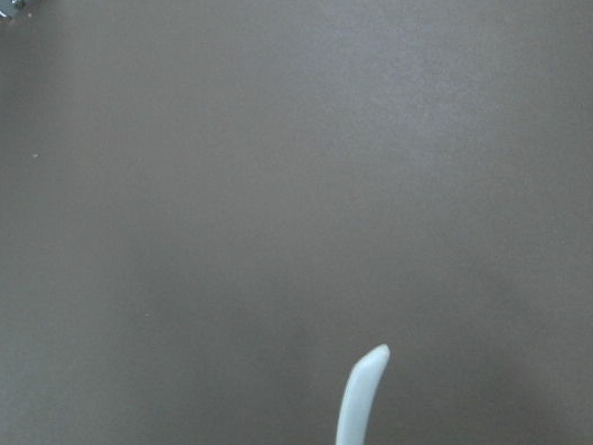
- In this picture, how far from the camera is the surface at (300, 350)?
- ~25.4 centimeters
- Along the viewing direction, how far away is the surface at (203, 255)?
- ~29.0 centimeters
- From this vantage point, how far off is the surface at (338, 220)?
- ~26.8 centimeters
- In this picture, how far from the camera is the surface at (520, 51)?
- ~26.1 centimeters
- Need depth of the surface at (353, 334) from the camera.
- ~24.8 centimeters
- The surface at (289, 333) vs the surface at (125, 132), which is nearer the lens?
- the surface at (289, 333)
